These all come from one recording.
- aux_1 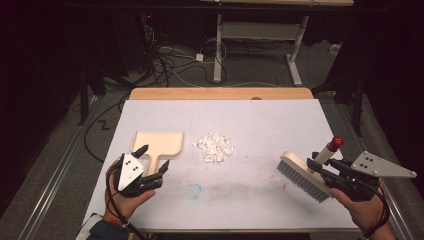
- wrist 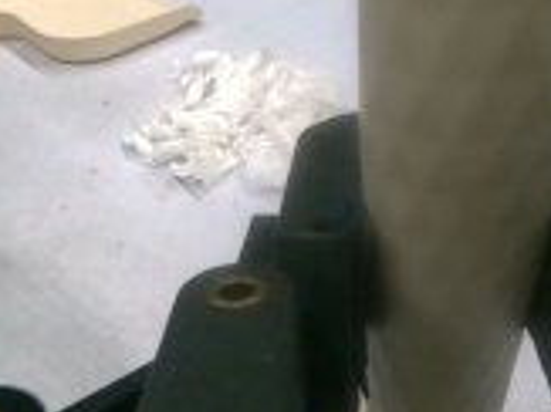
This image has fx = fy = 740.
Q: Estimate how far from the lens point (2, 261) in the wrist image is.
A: The picture puts point (2, 261) in the wrist image at a depth of 13.8 inches.
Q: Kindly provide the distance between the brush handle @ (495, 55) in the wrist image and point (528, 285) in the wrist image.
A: The direct distance between the brush handle @ (495, 55) in the wrist image and point (528, 285) in the wrist image works out to 1.4 inches.
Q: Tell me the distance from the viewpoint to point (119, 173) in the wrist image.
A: The depth at point (119, 173) in the wrist image is 15.5 inches.
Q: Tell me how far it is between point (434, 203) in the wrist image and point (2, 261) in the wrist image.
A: The straight-line distance between point (434, 203) in the wrist image and point (2, 261) in the wrist image is 12.1 inches.
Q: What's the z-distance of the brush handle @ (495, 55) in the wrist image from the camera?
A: The brush handle @ (495, 55) in the wrist image sits 2.5 inches from the camera.
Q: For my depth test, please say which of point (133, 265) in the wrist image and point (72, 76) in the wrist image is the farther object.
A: Between point (72, 76) in the wrist image and point (133, 265) in the wrist image, the one that lies farther from the camera is point (72, 76) in the wrist image.
